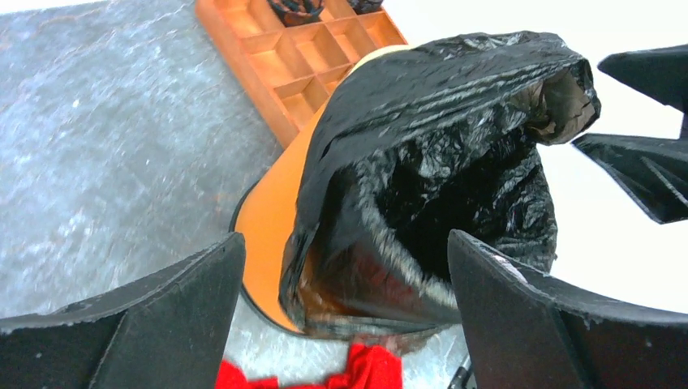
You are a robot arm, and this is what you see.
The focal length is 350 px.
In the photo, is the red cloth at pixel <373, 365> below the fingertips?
Yes.
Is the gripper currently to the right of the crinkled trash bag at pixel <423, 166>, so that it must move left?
No
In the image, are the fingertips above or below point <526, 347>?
In the image, the fingertips are above point <526, 347>.
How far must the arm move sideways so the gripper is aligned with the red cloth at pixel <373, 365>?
Just about 0.032m to the right.
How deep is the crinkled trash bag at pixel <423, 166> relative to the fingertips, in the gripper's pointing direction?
0.072m more.
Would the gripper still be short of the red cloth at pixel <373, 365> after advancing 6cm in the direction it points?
No
